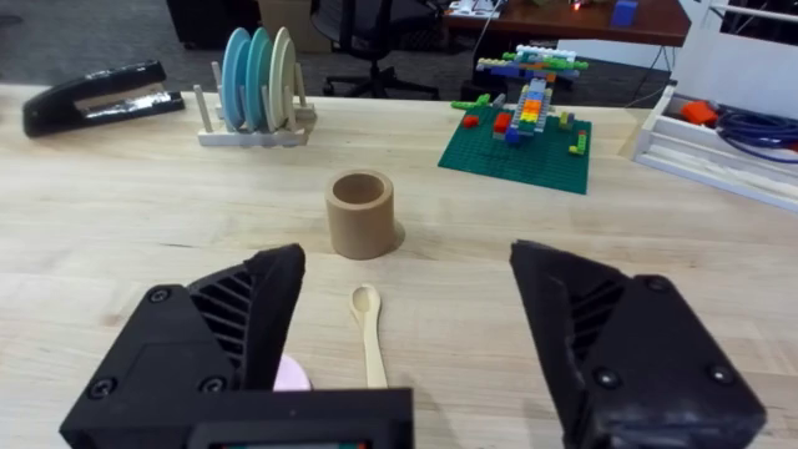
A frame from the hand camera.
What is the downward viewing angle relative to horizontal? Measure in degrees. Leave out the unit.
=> 41
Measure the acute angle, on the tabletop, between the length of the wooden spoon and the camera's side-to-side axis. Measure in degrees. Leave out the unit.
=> 84
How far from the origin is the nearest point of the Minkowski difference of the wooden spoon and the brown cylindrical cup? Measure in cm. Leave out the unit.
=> 3.0
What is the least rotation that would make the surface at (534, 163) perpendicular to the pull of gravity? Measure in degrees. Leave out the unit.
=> 1
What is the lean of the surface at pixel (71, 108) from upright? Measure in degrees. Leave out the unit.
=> 1
